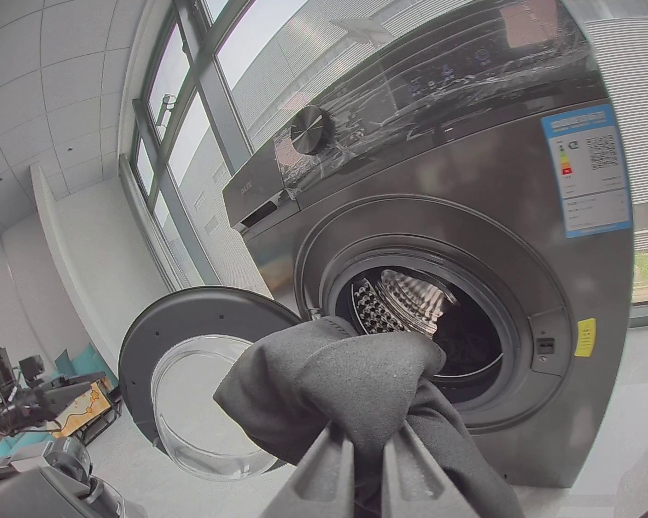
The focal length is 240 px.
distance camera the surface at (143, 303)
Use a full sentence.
Along the camera's viewing axis, the surface at (143, 303) is 297.2 centimetres out.
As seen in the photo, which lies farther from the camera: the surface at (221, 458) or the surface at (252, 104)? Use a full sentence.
Of the surface at (221, 458) and the surface at (252, 104), the one sitting further away is the surface at (252, 104).
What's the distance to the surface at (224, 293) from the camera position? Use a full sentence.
The camera is separated from the surface at (224, 293) by 42.3 centimetres.
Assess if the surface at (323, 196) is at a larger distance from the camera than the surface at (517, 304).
Yes.
